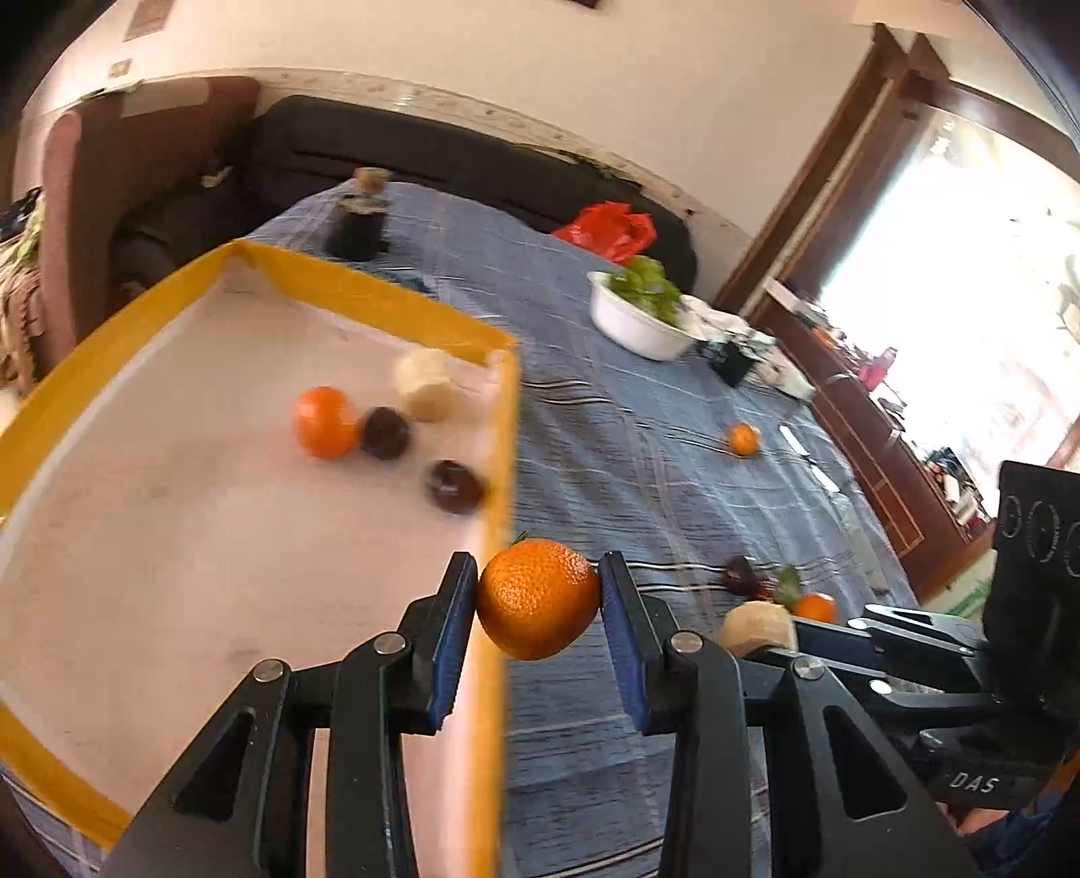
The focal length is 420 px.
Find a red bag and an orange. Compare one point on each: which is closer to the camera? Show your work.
Red bag: pixel (605, 229), depth ≈ 106.9 cm
Orange: pixel (538, 596), depth ≈ 10.5 cm
Depths: 10.5 < 106.9
Closer to the camera: orange
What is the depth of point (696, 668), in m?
0.069
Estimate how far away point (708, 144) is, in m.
1.335
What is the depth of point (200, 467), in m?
0.148
